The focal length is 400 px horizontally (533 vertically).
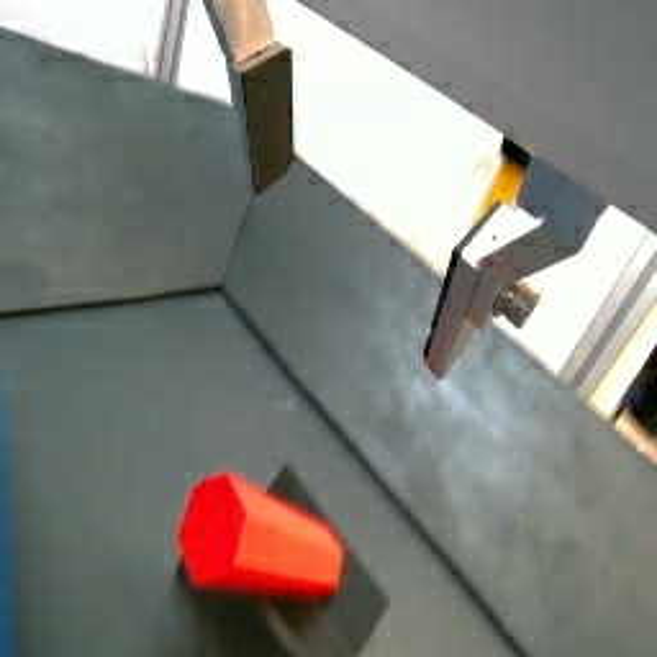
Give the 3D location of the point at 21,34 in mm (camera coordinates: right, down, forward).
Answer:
(-296, -220, 395)

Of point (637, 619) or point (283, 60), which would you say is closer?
point (283, 60)

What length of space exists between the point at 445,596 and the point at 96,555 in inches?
11.98

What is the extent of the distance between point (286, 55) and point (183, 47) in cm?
92.6

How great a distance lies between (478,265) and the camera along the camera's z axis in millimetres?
97

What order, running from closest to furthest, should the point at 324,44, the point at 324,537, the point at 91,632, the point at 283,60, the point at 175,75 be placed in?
the point at 283,60
the point at 91,632
the point at 324,537
the point at 324,44
the point at 175,75

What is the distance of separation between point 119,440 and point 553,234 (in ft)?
1.15

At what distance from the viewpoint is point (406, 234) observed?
25.01 inches

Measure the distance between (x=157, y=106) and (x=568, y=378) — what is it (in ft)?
1.90

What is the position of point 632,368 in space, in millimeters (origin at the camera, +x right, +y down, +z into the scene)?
(384, 34, 489)

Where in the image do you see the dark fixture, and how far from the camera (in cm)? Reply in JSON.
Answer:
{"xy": [345, 606], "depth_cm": 31.0}

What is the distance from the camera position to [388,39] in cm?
8.2

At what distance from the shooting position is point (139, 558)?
0.939ft

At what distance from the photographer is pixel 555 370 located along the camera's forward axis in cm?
54.1

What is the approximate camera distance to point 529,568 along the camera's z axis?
39.3cm

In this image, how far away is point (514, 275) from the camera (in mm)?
95

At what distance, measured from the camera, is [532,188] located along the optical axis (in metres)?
0.09

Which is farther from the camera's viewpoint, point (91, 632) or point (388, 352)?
point (388, 352)
